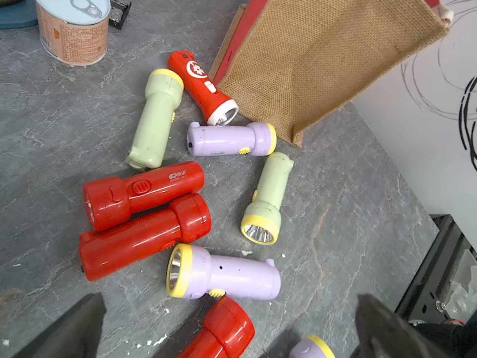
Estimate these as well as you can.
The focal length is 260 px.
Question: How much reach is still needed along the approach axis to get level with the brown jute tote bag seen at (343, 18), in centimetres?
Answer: ~27.3 cm

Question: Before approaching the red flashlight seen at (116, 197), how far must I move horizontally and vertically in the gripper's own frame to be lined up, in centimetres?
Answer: 10.3 cm to the left and 5.4 cm down

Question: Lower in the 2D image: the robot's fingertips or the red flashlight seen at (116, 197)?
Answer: the robot's fingertips

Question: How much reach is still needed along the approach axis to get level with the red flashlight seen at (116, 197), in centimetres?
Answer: ~13.5 cm

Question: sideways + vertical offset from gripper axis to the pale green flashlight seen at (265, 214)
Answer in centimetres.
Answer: 4.1 cm to the right and 10.8 cm down

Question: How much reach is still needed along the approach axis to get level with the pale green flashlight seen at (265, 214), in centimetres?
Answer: ~18.1 cm

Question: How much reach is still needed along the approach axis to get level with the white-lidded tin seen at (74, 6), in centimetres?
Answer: ~26.4 cm

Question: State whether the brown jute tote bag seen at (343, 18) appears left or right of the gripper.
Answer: right

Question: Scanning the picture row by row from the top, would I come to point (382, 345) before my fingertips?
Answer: no

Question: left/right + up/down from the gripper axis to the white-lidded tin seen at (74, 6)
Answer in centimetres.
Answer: 17.1 cm to the left and 9.3 cm up

